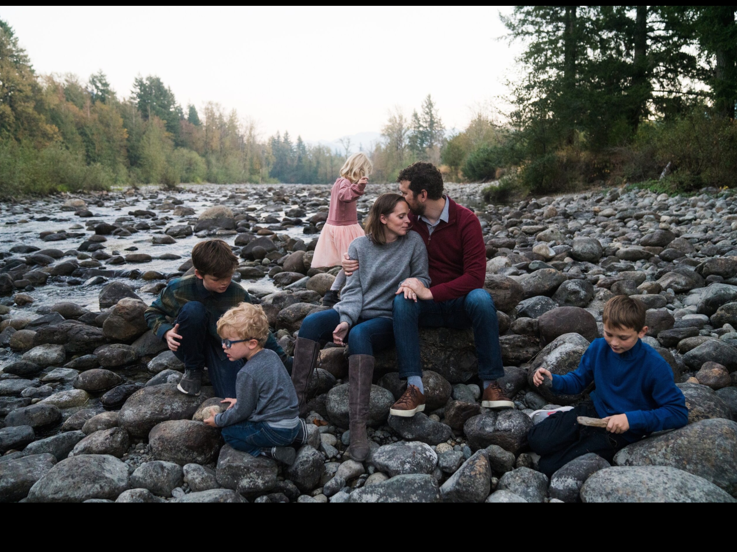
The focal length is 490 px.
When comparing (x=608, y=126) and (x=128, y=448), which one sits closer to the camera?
(x=128, y=448)

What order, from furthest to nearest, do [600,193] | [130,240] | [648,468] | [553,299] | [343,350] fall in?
1. [600,193]
2. [130,240]
3. [553,299]
4. [343,350]
5. [648,468]

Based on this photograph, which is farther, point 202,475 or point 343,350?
point 343,350

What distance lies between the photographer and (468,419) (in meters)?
3.00

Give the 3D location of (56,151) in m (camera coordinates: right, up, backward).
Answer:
(-14.23, 5.68, -22.46)

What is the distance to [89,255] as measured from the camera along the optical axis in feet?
29.5

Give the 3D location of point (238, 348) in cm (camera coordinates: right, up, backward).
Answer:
(-68, -38, -260)

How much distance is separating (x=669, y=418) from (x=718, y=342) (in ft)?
4.97

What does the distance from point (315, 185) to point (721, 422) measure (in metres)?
58.5

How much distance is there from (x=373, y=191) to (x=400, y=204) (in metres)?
28.1

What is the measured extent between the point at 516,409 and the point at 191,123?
7282 centimetres

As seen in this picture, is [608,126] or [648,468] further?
[608,126]

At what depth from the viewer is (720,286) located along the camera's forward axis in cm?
456

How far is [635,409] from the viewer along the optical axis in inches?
99.6

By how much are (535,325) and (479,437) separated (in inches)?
53.2

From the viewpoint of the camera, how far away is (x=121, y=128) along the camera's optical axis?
40.6 m

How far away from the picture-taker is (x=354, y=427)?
2800 mm

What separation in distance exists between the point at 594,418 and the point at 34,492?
2.80m

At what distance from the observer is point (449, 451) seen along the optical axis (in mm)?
2758

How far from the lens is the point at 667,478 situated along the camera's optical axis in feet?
6.95

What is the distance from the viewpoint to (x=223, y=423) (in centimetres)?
261

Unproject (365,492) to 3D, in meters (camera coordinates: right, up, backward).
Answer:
(-0.02, -1.02, -2.33)

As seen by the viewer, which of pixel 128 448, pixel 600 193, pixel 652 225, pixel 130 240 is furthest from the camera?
pixel 600 193
